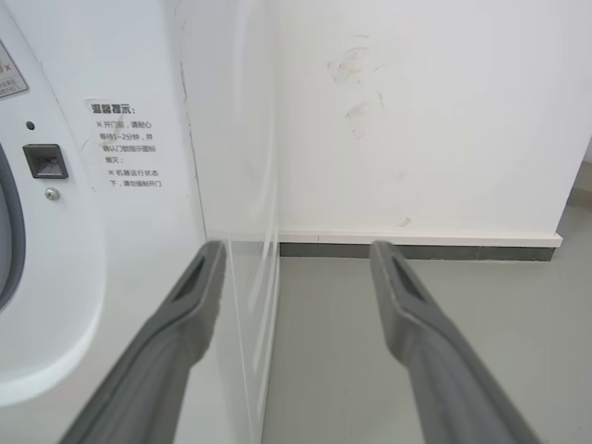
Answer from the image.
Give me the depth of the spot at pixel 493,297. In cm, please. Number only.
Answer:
81.4
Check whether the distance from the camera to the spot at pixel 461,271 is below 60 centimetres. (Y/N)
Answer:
N
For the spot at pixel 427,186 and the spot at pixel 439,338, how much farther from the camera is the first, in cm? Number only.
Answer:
76.0
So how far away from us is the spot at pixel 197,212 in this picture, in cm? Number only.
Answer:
22.1
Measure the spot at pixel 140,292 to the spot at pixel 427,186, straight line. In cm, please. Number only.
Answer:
72.4
